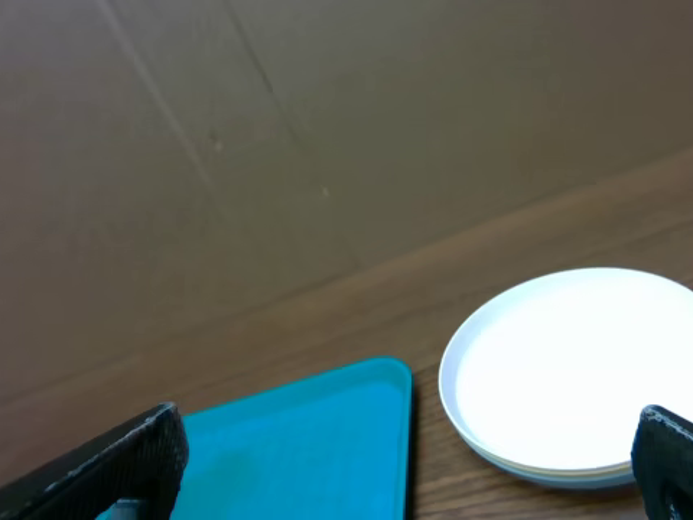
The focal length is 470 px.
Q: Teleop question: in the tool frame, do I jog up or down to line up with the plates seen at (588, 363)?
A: Down.
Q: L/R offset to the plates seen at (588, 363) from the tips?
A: 5 in right.
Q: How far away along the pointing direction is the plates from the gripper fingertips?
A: 8 in.
